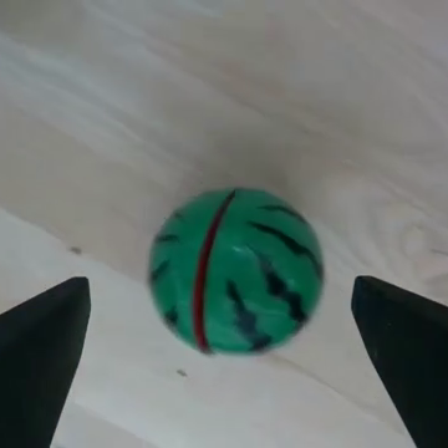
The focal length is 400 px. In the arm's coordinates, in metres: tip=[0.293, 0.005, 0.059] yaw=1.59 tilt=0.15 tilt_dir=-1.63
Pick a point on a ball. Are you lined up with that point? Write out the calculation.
Ball: at (237, 266)
Where the gripper would land: (228, 278)
Offset right in the image ≈ 0.002 m
Offset up in the image ≈ 0.003 m
Image right, in the arm's axes = (cos(yaw), sin(yaw)) = (cos(1.59), sin(1.59)) = (-0.019, 1.000)
Image up, in the arm's axes = (-sin(yaw), cos(yaw)) = (-1.000, -0.019)
Move = offset right × image right + offset up × image up = 0.002 × (-0.019, 1.000) + 0.003 × (-1.000, -0.019) = (-0.003, 0.002) m
Goal = tip + move = (0.293, 0.005) + (-0.003, 0.002) = (0.290, 0.007) m
Distance to move = √((-0.003)² + 0.002²) = 0.004 m
Lined up (within 0.02 m)? 0.004 < 0.02, so yes
